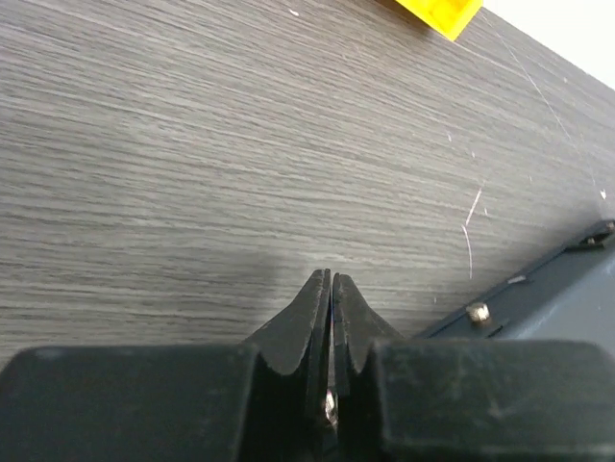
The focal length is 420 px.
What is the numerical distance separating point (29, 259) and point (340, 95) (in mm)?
144

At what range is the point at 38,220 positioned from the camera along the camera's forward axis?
0.451ft

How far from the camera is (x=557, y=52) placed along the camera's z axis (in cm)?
31.6

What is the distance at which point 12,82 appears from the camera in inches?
5.50

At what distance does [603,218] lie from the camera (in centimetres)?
31.0

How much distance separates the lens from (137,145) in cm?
15.5

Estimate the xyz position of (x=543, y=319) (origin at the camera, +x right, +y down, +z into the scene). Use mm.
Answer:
(112, 42, 188)

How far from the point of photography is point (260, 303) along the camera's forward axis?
6.62 inches

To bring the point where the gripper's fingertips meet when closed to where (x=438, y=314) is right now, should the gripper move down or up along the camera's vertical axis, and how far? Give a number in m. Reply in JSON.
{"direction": "down", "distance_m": 0.025}

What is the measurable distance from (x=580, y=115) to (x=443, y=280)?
0.21 meters

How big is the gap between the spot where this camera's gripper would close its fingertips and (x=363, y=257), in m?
0.05

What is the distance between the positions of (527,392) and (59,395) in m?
0.04

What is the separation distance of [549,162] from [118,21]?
27.4 cm

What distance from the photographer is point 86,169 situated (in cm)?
14.6

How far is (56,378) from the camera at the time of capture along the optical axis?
34mm

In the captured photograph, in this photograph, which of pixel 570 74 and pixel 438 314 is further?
pixel 570 74

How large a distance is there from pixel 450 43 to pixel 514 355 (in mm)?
259

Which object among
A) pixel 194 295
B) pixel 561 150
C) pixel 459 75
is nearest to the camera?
pixel 194 295

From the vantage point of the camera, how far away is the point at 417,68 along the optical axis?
0.23m

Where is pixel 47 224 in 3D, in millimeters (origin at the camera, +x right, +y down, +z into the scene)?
(-83, -2, 138)

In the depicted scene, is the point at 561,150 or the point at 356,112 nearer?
the point at 356,112

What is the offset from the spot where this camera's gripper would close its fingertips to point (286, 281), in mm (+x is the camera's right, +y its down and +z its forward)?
(-17, 2, 26)

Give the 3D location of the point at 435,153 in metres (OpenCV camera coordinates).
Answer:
(0.072, -0.043, 0.229)

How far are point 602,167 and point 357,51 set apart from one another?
0.24m

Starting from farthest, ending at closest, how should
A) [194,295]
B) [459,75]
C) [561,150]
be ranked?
[561,150]
[459,75]
[194,295]

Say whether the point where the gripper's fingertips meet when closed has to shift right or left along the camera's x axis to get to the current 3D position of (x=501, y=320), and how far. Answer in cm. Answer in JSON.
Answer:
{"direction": "right", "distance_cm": 8.5}

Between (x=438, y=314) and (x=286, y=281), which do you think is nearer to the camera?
(x=286, y=281)
